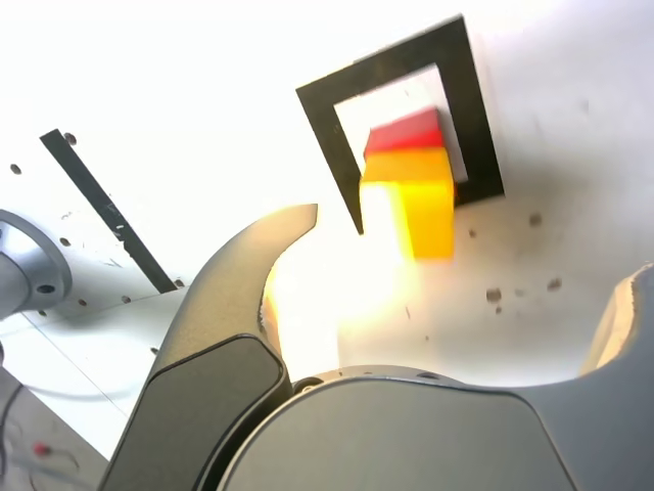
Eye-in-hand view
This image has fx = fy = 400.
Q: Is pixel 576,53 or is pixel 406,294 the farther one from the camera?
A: pixel 406,294
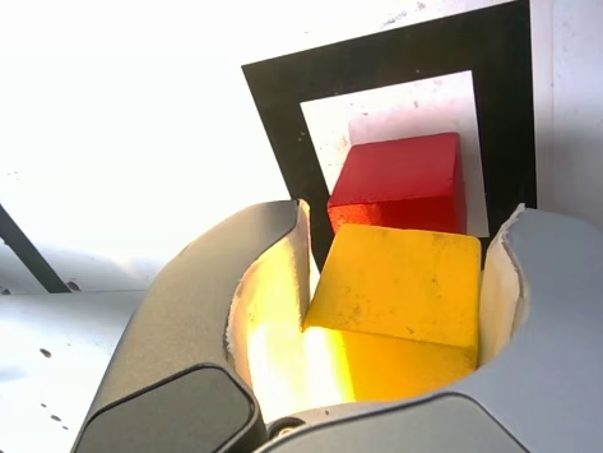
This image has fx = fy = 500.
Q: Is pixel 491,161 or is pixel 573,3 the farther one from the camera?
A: pixel 491,161
